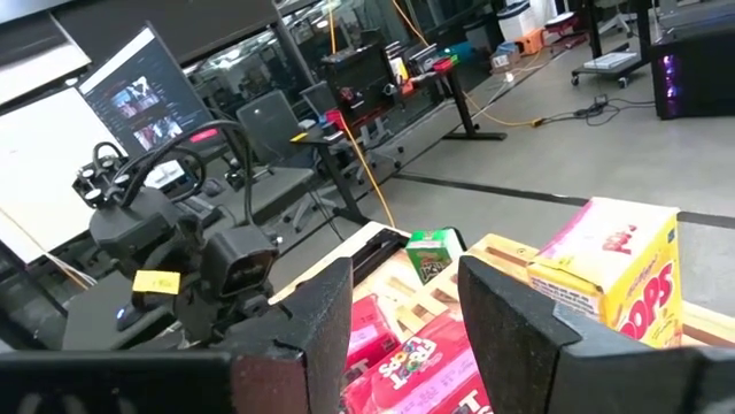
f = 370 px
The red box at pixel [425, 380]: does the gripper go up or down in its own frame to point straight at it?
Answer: To aim directly at the red box at pixel [425, 380], the end effector must shift, in its own frame, down.
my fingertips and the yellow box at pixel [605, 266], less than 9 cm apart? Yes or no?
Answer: No.
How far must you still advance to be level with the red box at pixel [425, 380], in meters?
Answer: The red box at pixel [425, 380] lies ahead of the gripper tips, along the gripper axis, by 0.032 m.
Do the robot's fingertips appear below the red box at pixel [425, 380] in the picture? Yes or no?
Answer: No.
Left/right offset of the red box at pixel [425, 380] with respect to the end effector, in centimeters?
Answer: Laterally, the red box at pixel [425, 380] lies away from the gripper tips by 1.2 cm to the right.
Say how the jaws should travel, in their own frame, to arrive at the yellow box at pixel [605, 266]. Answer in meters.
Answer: Measured from the fingertips in the gripper's own frame, the yellow box at pixel [605, 266] lies 0.099 m to the right, 0.032 m down and 0.059 m forward.
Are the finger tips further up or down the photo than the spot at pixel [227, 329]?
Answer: In the photo, the finger tips appear further up.
